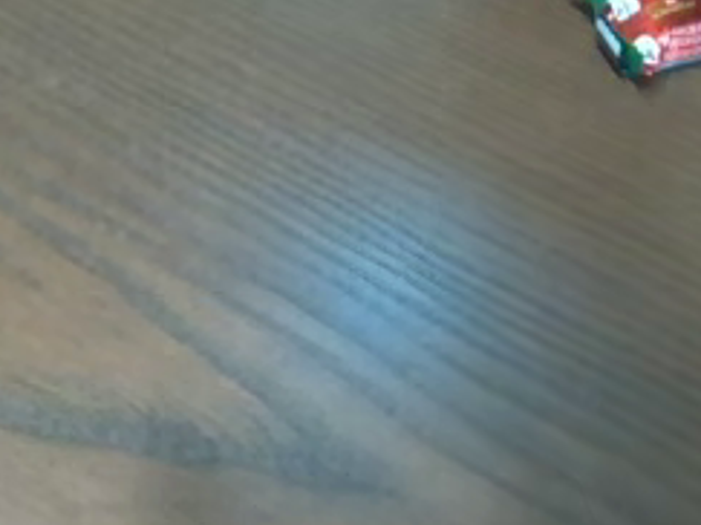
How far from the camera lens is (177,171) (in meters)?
0.225

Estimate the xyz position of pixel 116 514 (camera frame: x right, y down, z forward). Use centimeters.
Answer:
(-4.7, 5.0, 18.3)

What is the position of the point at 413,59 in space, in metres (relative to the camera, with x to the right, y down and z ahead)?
(0.017, -0.056, 0.261)

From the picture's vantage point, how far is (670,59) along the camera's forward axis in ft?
0.889

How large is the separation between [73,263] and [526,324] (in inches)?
4.20

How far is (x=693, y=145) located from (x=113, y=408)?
0.174 metres

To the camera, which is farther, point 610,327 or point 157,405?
point 610,327

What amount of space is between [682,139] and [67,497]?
18.9cm

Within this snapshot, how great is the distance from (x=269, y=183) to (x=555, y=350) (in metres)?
0.079

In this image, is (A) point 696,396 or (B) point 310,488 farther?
(A) point 696,396

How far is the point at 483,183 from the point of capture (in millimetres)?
245

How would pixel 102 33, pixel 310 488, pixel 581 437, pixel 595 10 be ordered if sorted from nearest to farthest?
pixel 310 488, pixel 581 437, pixel 102 33, pixel 595 10

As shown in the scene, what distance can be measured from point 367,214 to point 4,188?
0.287ft

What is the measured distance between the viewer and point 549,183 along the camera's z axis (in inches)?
9.85

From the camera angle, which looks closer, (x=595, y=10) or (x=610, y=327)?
(x=610, y=327)

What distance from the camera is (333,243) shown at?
22.6 cm

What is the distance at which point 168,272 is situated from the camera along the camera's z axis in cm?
21.2

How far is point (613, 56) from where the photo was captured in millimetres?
278

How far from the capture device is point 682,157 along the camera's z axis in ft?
0.871

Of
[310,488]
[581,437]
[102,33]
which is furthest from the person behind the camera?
[102,33]

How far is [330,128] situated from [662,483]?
0.376 ft

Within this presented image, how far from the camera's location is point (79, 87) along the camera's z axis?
231 millimetres

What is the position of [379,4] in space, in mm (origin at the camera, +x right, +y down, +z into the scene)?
(8, -74, 269)
